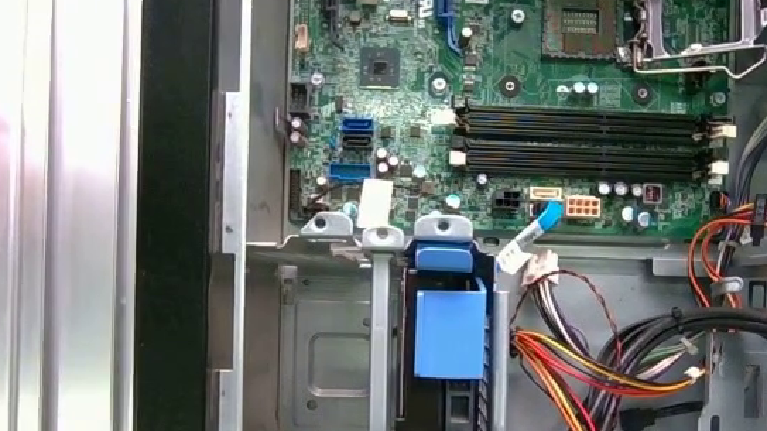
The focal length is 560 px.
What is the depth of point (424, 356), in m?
0.17
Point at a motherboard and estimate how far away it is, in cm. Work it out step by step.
Position in the image: (462, 75)
Edge pixels: (290, 88), (728, 92)
Size in the image = sqrt((728 - 290)**2 + (92 - 88)**2) = 438 px
Physical size ~ 24.4 cm
Distance = focal length * physical size / size in the image = 560 * 24.4 / 438 = 31.2 cm
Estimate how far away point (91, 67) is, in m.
0.32
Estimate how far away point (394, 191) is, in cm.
30.5
